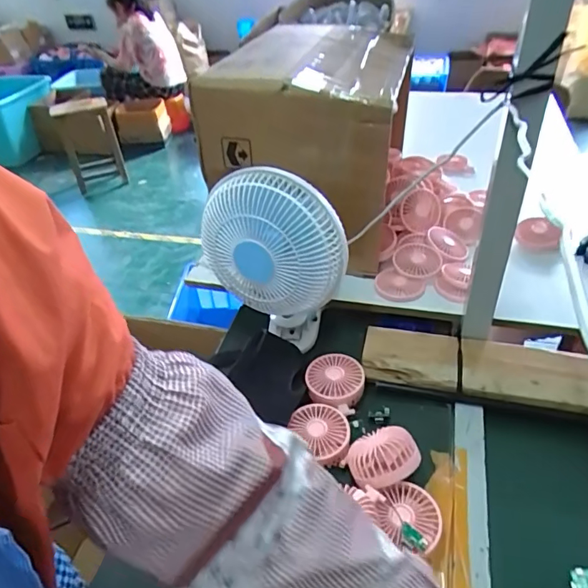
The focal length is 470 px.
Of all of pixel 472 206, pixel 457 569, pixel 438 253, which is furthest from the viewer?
pixel 472 206

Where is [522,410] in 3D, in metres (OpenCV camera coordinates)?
(0.336, 0.171, 0.695)

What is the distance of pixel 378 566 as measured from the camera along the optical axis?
1.070ft

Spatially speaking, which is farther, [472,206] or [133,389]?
[472,206]

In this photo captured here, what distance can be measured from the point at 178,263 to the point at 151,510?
246.5 centimetres

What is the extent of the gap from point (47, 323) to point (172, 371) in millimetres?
96

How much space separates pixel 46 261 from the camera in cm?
19.9

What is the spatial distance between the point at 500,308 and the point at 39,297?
0.747 metres

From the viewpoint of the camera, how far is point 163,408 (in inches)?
10.17

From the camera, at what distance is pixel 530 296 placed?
0.844m

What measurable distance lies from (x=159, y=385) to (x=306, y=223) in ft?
1.200

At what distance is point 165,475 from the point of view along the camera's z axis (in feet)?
0.834

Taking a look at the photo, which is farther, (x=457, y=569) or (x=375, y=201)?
(x=375, y=201)

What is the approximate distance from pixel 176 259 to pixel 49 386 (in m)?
2.577

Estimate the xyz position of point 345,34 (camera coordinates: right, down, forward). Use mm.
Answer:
(112, -565, 1028)

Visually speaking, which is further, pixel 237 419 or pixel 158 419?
pixel 237 419

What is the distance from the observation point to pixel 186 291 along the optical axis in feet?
7.048

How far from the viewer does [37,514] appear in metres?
0.211

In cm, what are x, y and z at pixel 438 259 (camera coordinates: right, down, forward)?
(28.2, -6.6, 92.2)

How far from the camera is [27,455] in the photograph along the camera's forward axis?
0.195 m

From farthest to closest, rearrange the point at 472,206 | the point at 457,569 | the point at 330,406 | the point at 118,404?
1. the point at 472,206
2. the point at 330,406
3. the point at 457,569
4. the point at 118,404

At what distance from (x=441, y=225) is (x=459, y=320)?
269 mm

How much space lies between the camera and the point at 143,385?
25.7cm
